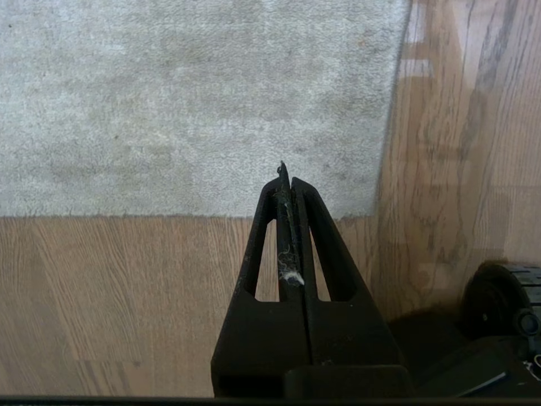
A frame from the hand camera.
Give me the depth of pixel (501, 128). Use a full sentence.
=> Pixel (501, 128) is at a depth of 46.4 centimetres.
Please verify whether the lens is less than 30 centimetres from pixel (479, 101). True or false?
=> false
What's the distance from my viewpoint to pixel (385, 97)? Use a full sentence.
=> The camera is separated from pixel (385, 97) by 43.2 centimetres.
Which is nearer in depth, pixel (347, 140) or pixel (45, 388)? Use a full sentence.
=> In this photo, of pixel (347, 140) and pixel (45, 388), the one closer to the camera is pixel (347, 140).
